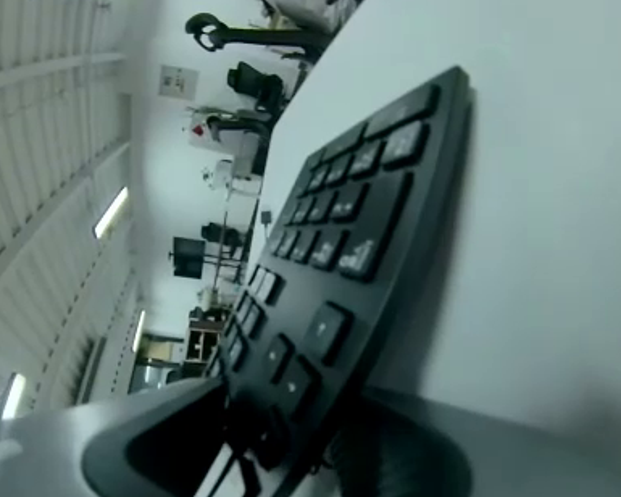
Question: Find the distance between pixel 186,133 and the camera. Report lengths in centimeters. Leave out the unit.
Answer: 346.6

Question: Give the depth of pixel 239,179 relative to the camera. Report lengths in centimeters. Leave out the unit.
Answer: 421.2

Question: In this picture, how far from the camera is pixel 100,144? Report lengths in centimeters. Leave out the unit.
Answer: 275.0

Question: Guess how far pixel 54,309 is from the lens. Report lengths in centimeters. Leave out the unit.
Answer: 208.1

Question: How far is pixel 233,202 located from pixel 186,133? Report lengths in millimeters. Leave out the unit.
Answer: 1544

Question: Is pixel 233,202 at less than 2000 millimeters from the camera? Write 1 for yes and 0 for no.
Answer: 0

